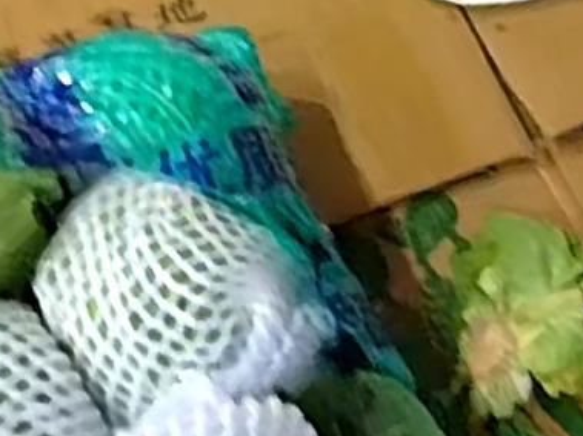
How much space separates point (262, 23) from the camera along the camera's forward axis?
740 mm

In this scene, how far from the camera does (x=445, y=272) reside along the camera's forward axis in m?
0.635

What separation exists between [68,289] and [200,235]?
0.237ft

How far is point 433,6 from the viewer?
2.320ft

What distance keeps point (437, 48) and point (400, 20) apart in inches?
1.41

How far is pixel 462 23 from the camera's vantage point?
0.702 metres

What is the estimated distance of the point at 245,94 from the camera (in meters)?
0.593

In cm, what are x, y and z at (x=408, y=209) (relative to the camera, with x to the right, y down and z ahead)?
(7.8, -0.6, 66.1)

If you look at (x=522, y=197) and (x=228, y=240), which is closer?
(x=228, y=240)

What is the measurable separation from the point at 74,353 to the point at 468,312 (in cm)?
23.2

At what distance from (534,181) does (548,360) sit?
0.146 metres

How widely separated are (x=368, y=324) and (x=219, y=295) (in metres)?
0.081

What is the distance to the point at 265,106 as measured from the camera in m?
0.601

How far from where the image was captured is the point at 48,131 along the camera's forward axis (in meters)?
0.565

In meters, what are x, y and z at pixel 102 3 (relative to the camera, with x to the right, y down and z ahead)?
(-0.140, -0.162, 0.766)

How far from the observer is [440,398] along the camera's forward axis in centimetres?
58.3

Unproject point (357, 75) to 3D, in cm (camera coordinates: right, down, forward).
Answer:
(4.7, -10.1, 70.3)

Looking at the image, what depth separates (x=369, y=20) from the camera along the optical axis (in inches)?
28.25

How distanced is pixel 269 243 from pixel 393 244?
0.139 m
